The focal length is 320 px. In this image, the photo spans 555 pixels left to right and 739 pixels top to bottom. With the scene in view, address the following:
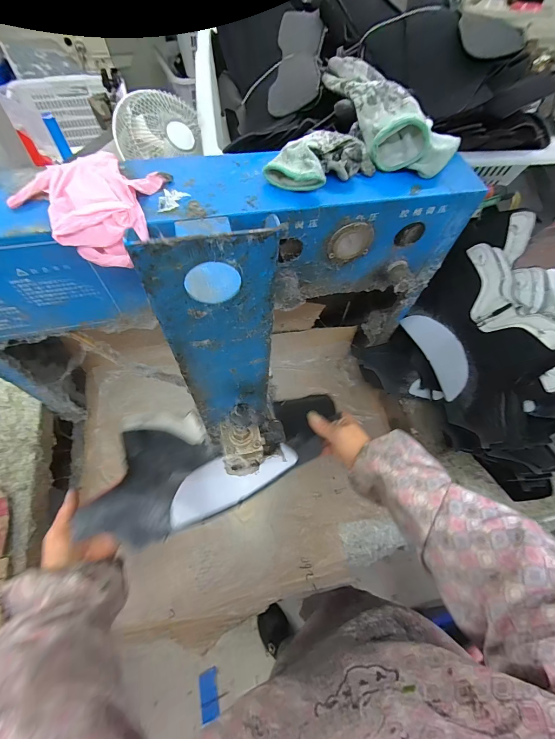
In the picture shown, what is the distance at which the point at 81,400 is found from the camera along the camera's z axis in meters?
0.66

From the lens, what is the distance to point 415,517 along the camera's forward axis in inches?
14.02

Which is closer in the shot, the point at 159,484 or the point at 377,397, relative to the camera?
the point at 159,484

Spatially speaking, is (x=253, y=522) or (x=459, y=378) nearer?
(x=459, y=378)

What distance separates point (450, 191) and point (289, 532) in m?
0.59

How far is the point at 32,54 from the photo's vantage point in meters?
1.65

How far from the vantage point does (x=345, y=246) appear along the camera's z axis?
1.308 feet

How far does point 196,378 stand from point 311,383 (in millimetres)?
544

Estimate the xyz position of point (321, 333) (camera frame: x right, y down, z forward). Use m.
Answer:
(0.097, -0.081, 0.706)

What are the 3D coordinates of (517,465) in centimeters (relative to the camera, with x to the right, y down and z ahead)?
(37.6, 15.1, 49.6)

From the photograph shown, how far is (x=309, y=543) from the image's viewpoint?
0.59m

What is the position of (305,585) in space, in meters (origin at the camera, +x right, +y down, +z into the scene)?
(0.050, 0.380, 0.557)

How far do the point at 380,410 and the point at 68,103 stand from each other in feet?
5.36

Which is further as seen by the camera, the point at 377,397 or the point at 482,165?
the point at 377,397

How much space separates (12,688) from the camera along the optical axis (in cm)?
28.0

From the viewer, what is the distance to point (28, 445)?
1.790 ft

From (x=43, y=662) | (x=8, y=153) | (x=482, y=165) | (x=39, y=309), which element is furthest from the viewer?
(x=8, y=153)

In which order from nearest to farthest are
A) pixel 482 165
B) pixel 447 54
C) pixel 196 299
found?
pixel 196 299, pixel 447 54, pixel 482 165

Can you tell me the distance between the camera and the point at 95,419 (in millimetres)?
647

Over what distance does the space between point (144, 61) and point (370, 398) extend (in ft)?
8.36

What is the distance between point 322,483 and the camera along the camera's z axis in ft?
2.08

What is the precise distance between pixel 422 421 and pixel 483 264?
0.30 metres

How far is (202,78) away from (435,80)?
0.35 meters
